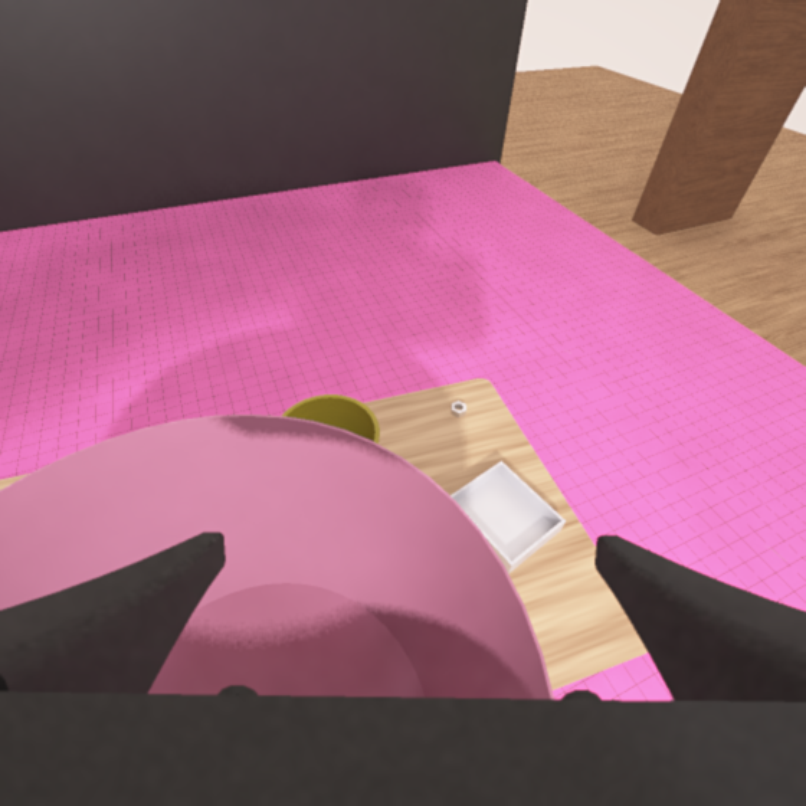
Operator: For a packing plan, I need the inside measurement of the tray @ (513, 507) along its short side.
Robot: 5.1 cm
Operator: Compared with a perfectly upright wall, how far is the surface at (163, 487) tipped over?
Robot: 4°
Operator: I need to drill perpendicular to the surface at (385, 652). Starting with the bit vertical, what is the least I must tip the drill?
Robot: 0°
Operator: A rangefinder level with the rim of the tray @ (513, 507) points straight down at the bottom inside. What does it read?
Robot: 1.3 cm
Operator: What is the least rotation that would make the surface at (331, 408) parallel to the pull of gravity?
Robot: 7°
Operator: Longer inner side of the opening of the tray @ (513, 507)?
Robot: 6.1 cm
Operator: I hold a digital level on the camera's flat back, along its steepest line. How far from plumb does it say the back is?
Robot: 47°
